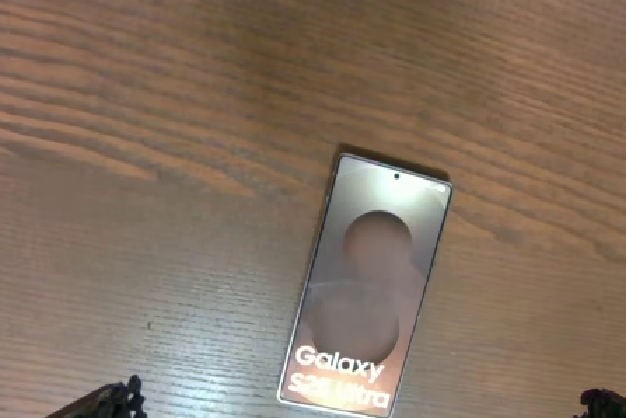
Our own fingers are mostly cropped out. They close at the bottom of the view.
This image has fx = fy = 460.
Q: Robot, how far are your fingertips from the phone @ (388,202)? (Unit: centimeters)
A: roughly 20.6 cm
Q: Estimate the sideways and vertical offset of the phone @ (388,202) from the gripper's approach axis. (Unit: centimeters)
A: 1.1 cm right; 2.7 cm down
